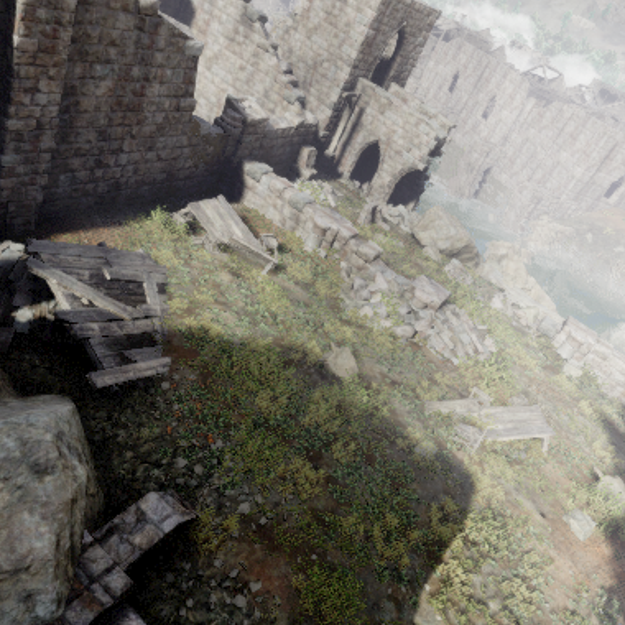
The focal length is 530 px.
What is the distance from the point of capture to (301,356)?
578 inches

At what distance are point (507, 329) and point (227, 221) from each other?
11211 mm

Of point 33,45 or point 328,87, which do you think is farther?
point 328,87

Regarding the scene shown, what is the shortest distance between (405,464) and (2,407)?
851cm

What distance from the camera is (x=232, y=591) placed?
363 inches

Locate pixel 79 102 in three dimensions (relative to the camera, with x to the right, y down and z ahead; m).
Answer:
(-6.30, -5.74, 14.10)

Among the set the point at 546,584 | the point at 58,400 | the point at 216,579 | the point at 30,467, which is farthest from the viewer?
the point at 546,584

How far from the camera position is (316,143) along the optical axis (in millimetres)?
29435

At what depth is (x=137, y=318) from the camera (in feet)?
43.1

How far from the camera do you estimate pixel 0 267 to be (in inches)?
493

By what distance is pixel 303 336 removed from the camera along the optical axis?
15518 mm

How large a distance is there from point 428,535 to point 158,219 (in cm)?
1223

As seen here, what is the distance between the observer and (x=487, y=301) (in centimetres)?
2225

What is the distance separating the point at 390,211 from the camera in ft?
91.2

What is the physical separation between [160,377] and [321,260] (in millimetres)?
9156

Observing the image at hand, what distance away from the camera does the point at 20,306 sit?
39.5 ft

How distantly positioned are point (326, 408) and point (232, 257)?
23.1ft

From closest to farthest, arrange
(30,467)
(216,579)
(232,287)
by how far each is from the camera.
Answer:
(30,467) < (216,579) < (232,287)

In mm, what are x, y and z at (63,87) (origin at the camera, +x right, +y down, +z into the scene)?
(-6442, -5862, 13433)

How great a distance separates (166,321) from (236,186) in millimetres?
9349

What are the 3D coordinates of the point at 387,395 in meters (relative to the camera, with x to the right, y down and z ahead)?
(2.07, 2.20, 14.53)

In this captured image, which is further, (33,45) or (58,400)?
(33,45)

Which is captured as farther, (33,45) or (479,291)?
(479,291)
